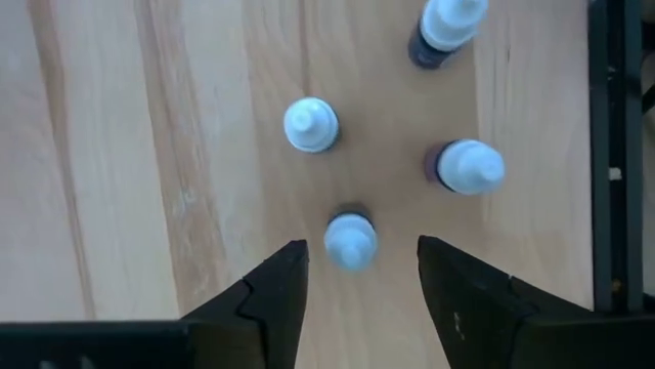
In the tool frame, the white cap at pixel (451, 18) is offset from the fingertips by 2.5 cm to the right, 6.9 cm up and 0.9 cm forward.
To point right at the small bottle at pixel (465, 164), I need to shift 3.1 cm to the right and 2.8 cm up.
